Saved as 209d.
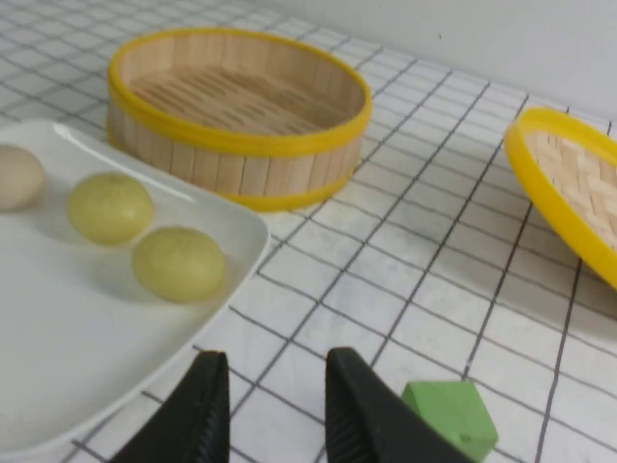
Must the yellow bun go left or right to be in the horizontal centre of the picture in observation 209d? right
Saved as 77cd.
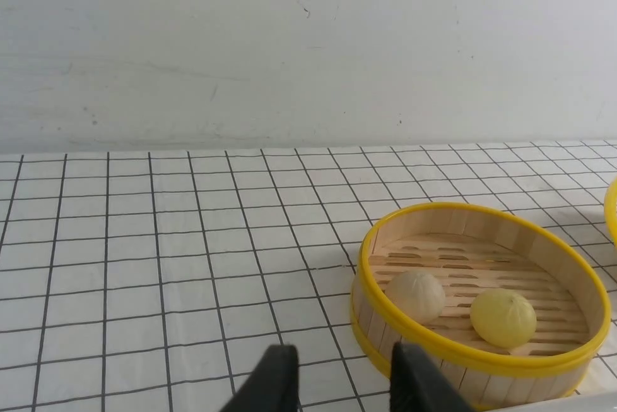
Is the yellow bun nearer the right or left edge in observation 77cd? right
